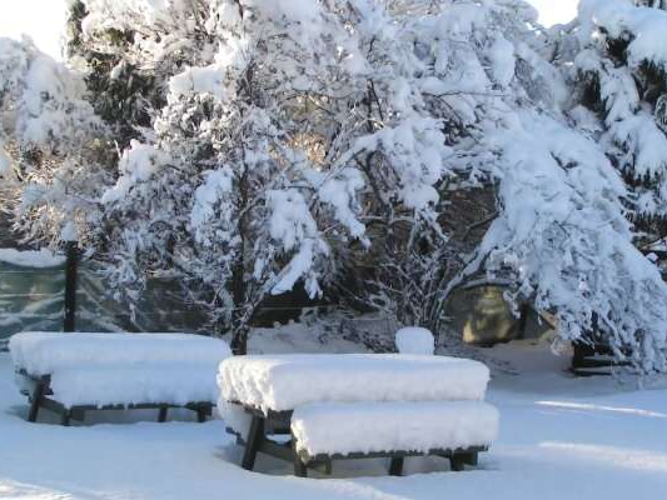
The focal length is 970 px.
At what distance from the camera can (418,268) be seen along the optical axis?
565 inches

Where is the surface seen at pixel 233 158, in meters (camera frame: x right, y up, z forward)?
(-1.32, 1.22, 12.89)

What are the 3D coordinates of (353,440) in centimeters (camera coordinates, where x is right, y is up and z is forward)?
(14, -132, 674)

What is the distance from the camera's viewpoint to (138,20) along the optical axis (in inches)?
556

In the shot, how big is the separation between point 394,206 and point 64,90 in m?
5.75

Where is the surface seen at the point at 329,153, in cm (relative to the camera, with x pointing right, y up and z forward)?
(-5, 138, 1381)

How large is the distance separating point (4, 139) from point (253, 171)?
15.5 ft

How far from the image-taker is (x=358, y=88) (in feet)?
44.2

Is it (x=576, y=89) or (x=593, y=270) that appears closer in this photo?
(x=593, y=270)

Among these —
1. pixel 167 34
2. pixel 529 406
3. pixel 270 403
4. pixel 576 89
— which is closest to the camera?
pixel 270 403

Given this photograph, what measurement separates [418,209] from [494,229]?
1.06 m

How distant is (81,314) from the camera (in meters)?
15.3

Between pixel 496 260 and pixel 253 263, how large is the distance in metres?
3.61

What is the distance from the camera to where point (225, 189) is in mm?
12180

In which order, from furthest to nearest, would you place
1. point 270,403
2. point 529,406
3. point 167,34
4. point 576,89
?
point 576,89 > point 167,34 > point 529,406 > point 270,403

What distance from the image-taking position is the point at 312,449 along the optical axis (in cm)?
661

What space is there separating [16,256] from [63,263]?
0.71m

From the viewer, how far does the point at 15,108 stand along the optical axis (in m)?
15.6

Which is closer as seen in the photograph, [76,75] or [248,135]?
[248,135]

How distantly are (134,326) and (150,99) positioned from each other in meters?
3.65

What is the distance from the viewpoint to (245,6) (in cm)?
1300

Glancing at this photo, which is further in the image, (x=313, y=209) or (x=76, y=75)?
(x=76, y=75)

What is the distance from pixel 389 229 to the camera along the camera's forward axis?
47.1 ft
